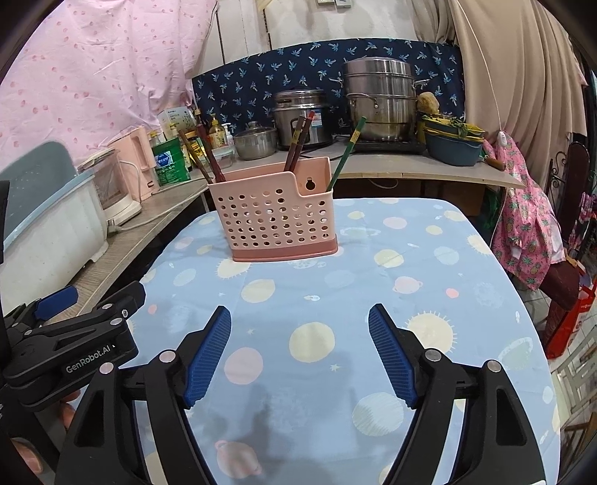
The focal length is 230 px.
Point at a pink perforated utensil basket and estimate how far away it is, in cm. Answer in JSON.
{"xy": [274, 214], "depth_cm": 34.1}
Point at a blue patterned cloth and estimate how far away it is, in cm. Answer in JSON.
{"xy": [237, 91], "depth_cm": 99.5}
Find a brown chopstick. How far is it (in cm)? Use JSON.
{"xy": [189, 150], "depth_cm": 29.9}
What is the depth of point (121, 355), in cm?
8.2
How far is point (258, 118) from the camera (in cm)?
109.7
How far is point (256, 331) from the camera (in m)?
0.273
